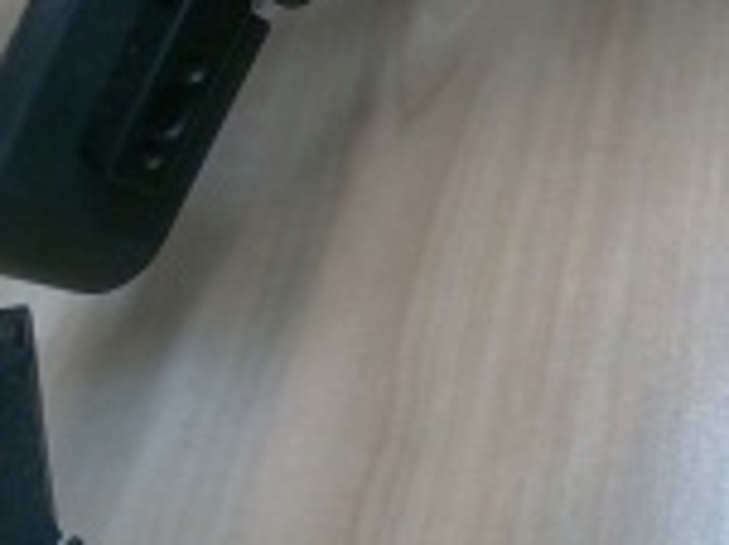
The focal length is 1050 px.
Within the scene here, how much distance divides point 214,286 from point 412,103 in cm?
6.0

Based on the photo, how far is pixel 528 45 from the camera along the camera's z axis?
237 millimetres

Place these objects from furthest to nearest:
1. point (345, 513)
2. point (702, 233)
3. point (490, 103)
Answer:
point (490, 103) → point (702, 233) → point (345, 513)

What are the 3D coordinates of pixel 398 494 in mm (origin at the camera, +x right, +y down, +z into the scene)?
(6, 39, 182)

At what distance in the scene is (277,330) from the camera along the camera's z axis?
0.666ft

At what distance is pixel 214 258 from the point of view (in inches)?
8.41

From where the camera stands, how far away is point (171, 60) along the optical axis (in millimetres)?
112

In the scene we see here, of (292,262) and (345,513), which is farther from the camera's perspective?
(292,262)

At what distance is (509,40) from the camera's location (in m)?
0.238

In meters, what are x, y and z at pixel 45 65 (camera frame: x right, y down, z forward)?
(-0.031, -0.021, 0.108)

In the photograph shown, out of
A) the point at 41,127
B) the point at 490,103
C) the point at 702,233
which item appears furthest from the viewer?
the point at 490,103

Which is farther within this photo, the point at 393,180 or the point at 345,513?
the point at 393,180

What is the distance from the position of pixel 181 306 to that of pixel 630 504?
0.307 feet

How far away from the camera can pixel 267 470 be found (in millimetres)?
187

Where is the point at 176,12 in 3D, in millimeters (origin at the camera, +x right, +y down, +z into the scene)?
(-19, -27, 110)

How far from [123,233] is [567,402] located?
0.096 metres

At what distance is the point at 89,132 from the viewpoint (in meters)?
0.113

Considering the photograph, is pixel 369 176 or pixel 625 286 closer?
pixel 625 286

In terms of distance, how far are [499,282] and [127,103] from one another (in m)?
0.107

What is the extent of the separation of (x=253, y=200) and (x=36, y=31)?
0.111 m

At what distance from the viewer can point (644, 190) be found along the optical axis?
0.694 feet

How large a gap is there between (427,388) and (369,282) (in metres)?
0.026

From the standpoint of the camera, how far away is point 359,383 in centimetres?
19.4
